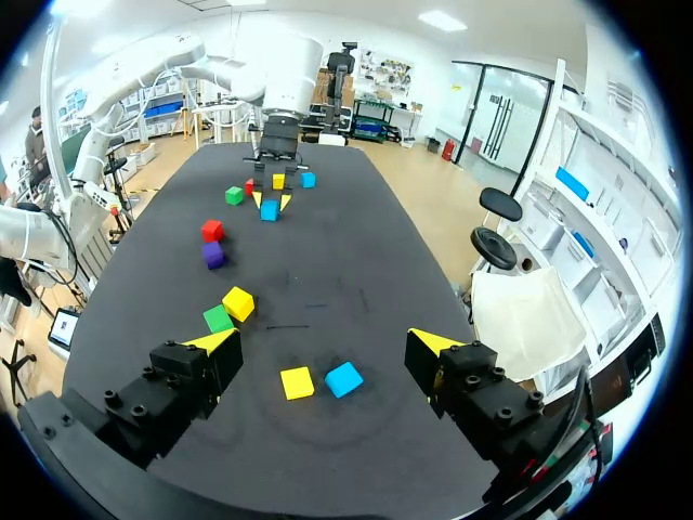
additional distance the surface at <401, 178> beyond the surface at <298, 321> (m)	2.44
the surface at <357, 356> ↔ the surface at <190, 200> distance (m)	0.50
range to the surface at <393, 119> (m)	3.93
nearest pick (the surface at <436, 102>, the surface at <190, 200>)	surface at <190, 200>
